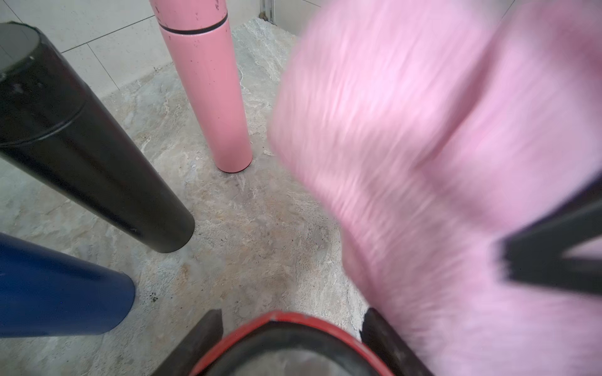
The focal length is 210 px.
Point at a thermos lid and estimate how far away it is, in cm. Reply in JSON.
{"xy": [189, 16], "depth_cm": 17.3}
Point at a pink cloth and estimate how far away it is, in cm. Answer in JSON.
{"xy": [435, 127], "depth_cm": 5.4}
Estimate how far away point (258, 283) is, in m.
0.267
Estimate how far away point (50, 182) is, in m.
0.143
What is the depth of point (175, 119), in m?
0.397
